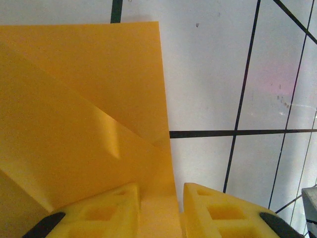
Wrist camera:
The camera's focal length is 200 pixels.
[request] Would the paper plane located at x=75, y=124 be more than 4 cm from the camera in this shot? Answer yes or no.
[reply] yes
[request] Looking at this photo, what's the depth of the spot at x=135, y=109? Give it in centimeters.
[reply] 8.1 cm or so.
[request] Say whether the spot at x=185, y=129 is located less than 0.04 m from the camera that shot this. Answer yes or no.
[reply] no
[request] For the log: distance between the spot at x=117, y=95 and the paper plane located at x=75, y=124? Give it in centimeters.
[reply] It comes to 1.9 cm.
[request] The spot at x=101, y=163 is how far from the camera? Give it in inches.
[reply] Somewhere near 3.0 in.
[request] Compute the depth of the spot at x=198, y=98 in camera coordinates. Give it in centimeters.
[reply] That's 10.9 cm.
